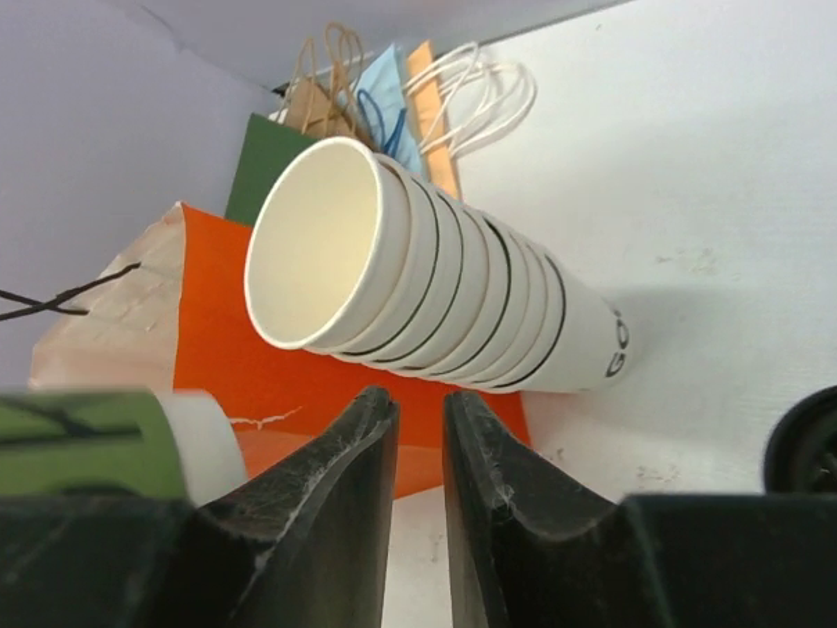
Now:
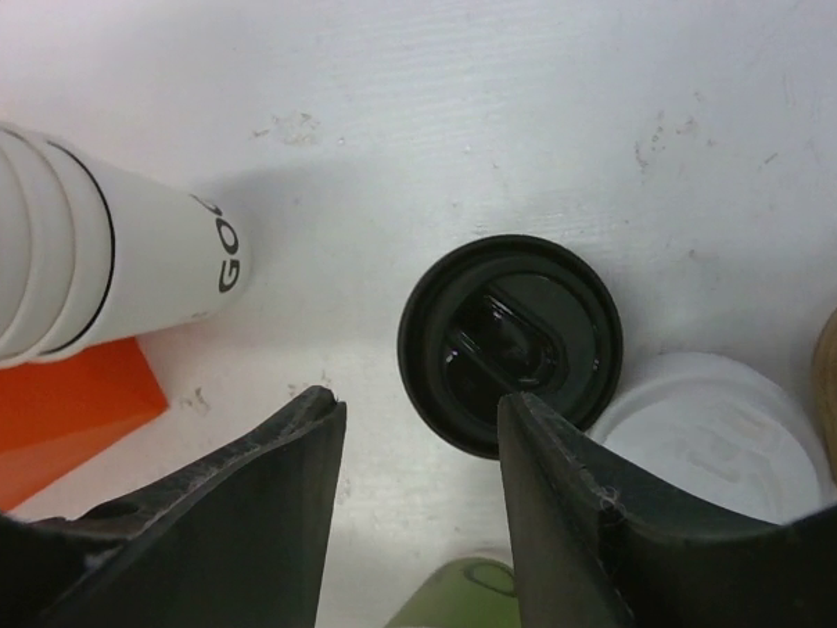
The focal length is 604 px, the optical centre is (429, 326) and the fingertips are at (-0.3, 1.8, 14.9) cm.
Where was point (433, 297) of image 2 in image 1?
[810, 420]
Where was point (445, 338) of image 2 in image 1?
[816, 457]
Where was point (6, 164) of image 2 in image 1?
[525, 266]
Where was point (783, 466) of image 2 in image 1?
out of view
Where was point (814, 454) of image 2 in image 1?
out of view
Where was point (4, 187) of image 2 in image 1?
[523, 280]
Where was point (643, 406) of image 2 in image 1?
out of view
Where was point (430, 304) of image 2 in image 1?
[806, 425]
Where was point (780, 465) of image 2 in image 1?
out of view
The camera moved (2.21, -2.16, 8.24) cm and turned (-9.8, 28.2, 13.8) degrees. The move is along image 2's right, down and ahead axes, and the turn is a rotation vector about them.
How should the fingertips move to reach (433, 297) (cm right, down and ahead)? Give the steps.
Match in image 1: (810, 420)
Lens distortion: small, but the point shifts too little to triangulate reliably
Depth by eye ≈ 22.9 cm
Right of the camera = (x - centre x) * depth / focal length = (433 - 429) * 22.9 / 604 = 0.2 cm
Down from the camera = (y - centre y) * depth / focal length = (297 - 326) * 22.9 / 604 = -1.1 cm
From the fingertips = (right, down, depth) - fingertips = (0.2, -1.1, 22.9) - (-0.3, 1.8, 14.9) = (0.5, -2.9, 8.0) cm
Between the fingers? no
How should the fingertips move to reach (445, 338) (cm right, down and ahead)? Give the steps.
Match in image 1: (816, 457)
Lens distortion: small
Corrected for the turn = (816, 457) rotated by (9.8, -28.2, -13.8) degrees = (480, 291)
Shift in y = 291 - 338 = -47 px
Pixels from centre = 291 - 326 = -35 px
Depth = (focal length * move down - pixels from centre * move ahead) / shift = (604 * (-2.16) - (-35) * 8.24) / (-47) = (-1304.64 - (-288.4)) / (-47) = -1016.24 / (-47) = 21.6 cm
Right of the camera = (x - centre x) * depth / focal length = (445 - 429) * 21.6 / 604 = 0.6 cm
Down from the camera = (y - centre y) * depth / focal length = (338 - 326) * 21.6 / 604 = 0.4 cm
From the fingertips = (right, down, depth) - fingertips = (0.6, 0.4, 21.6) - (-0.3, 1.8, 14.9) = (0.9, -1.4, 6.7) cm
Between the fingers? no
